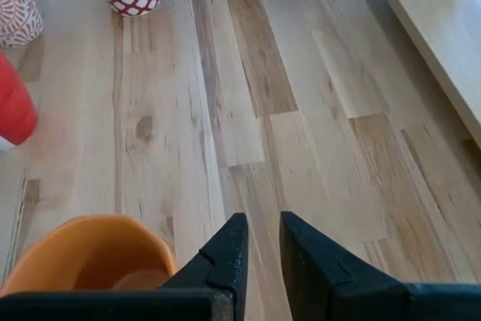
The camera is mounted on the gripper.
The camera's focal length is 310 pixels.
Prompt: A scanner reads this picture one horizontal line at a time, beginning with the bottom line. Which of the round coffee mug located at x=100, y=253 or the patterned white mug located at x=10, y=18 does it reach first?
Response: the round coffee mug

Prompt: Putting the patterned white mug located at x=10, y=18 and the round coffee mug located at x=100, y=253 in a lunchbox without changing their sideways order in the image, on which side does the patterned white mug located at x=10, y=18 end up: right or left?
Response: left

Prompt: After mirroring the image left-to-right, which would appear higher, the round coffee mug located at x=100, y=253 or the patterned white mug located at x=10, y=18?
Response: the patterned white mug

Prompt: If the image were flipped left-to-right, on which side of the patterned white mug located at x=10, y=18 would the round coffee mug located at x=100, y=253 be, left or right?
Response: left

